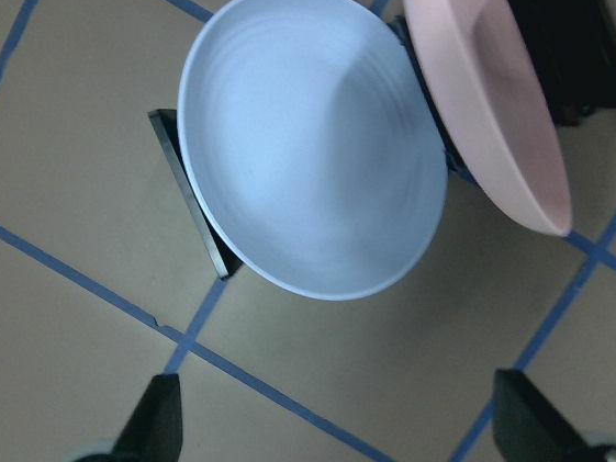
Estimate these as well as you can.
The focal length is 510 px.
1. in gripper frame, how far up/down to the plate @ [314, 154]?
2.7 inches up
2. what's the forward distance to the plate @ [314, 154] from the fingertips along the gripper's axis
approximately 7.9 inches
